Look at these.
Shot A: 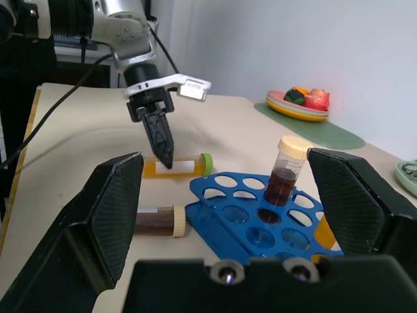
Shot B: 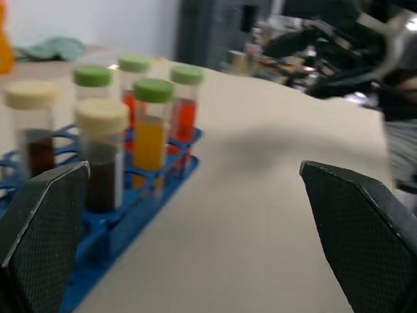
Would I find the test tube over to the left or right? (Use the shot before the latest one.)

Right

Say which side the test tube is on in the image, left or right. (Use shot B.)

Left

